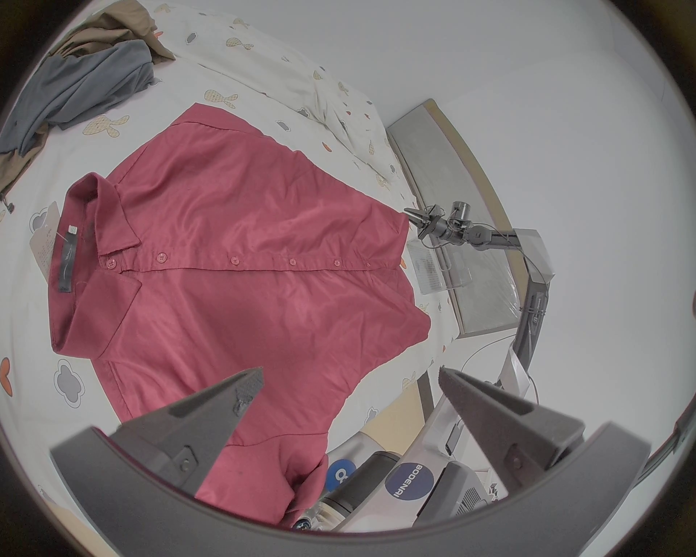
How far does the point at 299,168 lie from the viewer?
1.028 ft

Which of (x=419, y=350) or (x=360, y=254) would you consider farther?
(x=419, y=350)

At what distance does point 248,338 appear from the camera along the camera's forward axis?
0.202m

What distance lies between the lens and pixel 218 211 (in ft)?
0.700

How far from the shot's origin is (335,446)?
244 millimetres

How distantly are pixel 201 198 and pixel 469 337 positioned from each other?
1.116m

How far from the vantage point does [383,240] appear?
458mm

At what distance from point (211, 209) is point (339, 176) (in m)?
0.363

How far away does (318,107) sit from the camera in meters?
0.456

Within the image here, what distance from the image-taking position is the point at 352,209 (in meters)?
0.416

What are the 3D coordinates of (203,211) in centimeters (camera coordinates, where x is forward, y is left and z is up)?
(19.9, 18.7, 8.7)

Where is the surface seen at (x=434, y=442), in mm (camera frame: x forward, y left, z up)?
(278, -172, -325)

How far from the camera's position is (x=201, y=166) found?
0.187 metres

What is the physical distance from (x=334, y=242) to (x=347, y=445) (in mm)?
513

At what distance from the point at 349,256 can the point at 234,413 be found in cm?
34.6

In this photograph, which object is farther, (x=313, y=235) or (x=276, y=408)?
(x=313, y=235)

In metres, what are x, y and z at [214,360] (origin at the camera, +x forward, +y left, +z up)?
(0.160, 0.138, -0.084)

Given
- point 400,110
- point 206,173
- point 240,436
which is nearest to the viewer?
point 240,436

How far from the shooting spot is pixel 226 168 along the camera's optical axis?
8.36 inches

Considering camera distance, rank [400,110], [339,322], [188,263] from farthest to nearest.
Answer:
1. [400,110]
2. [339,322]
3. [188,263]

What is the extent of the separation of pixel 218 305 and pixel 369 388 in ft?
0.985

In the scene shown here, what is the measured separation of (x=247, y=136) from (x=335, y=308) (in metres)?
0.310

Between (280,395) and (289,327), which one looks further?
(289,327)
